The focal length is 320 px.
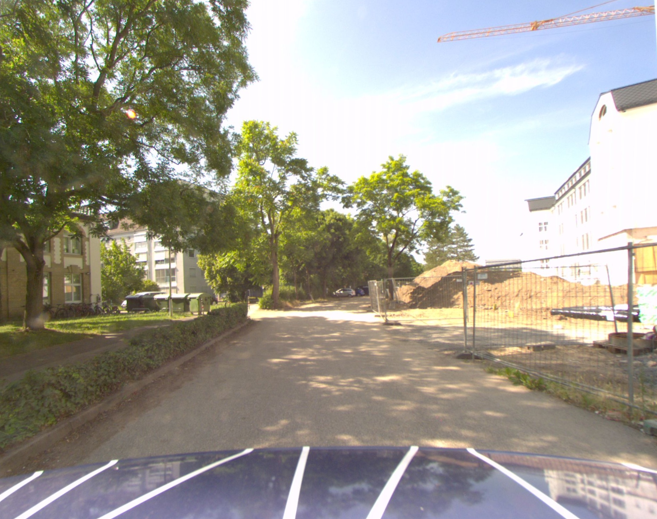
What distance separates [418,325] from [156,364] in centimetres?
1125

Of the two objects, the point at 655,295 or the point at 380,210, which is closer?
the point at 655,295

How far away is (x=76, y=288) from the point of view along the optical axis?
23098 mm

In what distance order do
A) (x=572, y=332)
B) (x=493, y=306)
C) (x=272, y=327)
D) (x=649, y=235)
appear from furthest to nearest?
(x=649, y=235) → (x=493, y=306) → (x=272, y=327) → (x=572, y=332)

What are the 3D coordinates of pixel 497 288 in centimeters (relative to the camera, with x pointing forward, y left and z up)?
(2056, -1041, -186)

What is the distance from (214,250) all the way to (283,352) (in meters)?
3.93

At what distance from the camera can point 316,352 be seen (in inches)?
338

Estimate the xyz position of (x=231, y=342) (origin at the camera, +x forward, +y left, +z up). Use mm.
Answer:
(10069, 3172, -2720)

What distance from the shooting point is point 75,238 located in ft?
28.6

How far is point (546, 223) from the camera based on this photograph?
241 ft

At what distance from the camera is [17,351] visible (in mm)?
8012

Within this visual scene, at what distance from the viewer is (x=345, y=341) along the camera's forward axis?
1021cm

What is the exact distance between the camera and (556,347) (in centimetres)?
881

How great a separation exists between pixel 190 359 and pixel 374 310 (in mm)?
15023

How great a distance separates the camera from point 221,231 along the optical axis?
10.3m

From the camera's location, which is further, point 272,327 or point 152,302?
point 152,302

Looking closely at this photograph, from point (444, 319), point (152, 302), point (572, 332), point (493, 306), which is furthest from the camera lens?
point (152, 302)

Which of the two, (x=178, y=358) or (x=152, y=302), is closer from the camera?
(x=178, y=358)

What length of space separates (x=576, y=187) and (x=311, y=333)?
204 ft

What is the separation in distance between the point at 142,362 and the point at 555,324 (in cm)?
1427

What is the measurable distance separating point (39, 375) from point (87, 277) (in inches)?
856

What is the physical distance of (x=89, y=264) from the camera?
77.1 ft

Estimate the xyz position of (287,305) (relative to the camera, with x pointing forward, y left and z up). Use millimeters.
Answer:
(25455, 3367, -3762)
